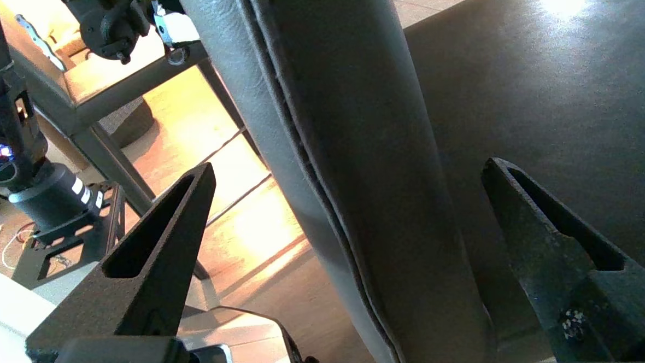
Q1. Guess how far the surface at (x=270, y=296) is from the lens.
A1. About 874 millimetres.

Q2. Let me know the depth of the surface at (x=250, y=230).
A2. 1067 millimetres.

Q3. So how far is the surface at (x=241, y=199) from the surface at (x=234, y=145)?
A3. Straight line: 382 millimetres.

